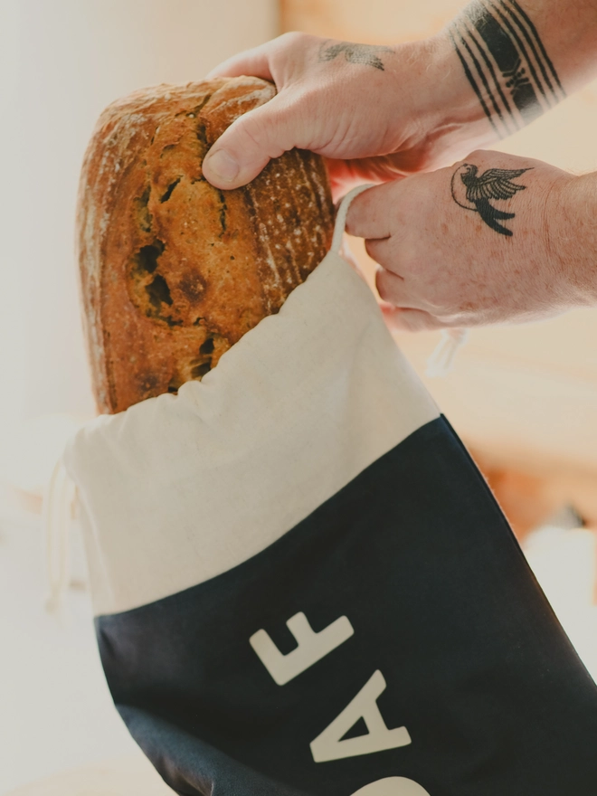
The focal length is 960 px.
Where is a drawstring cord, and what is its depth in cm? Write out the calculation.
Pixel: (57, 535)
Endpoints: (55, 612), (61, 459)
Span in the image = √((61 − 55)² + (612 − 459)²) = 153 px
True span ≈ 7.5 cm
Depth = focal length × true span ÷ span in the image = 960 × 7.5 ÷ 153 = 47.1 cm
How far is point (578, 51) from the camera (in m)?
0.444
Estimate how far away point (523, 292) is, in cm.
41.0
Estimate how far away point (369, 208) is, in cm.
43.3
